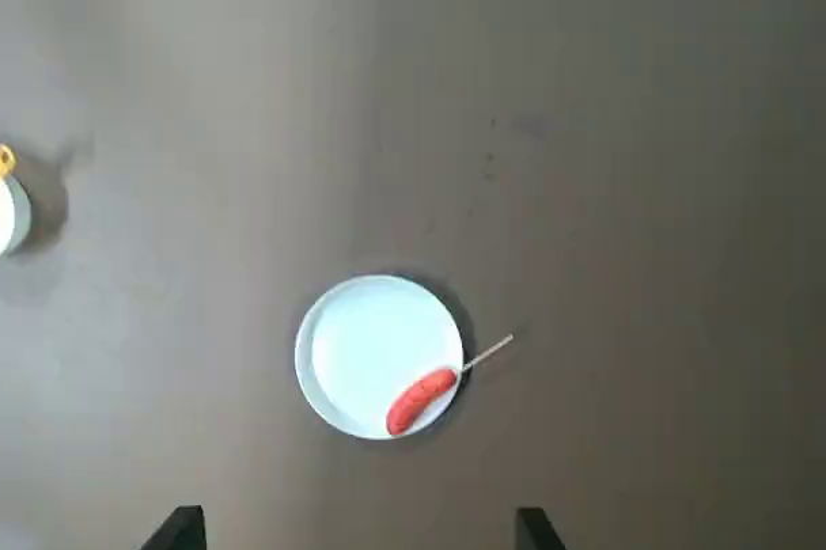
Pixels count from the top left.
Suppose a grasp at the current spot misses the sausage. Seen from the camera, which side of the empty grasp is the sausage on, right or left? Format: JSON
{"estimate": "right"}
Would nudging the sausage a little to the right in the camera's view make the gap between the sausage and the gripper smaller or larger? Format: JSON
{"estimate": "larger"}
